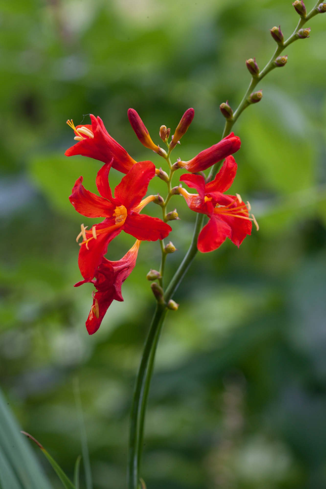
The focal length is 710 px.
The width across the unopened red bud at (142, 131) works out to 0.005 m.
